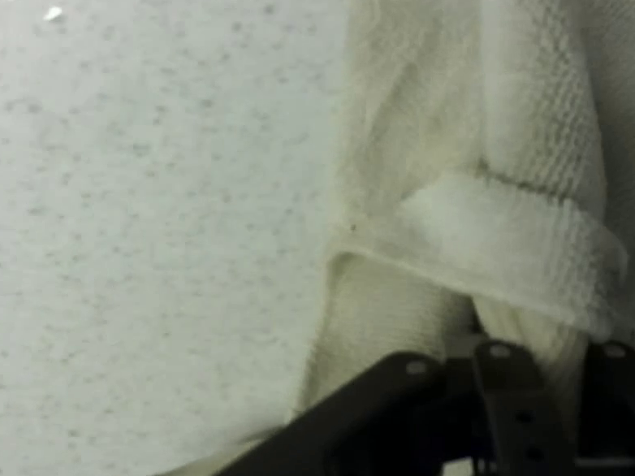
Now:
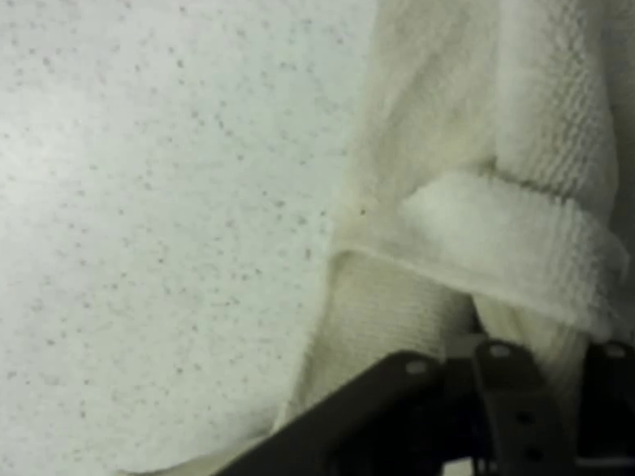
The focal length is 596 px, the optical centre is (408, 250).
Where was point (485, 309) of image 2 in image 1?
moved
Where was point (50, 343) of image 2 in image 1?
out of view
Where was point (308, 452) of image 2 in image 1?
on the gripper
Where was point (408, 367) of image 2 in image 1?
on the gripper
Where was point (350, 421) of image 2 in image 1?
on the gripper
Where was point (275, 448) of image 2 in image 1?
on the gripper
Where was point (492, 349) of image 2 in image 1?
on the gripper
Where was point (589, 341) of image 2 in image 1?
on the gripper
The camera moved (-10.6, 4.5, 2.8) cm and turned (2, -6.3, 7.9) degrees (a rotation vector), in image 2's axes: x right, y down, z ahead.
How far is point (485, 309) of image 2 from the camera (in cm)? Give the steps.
In image 1: it moved, so can't triangulate
Depth ≈ 14.9 cm
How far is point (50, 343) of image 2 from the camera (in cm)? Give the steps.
In image 1: out of view, so can't triangulate
Depth ≈ 20.6 cm
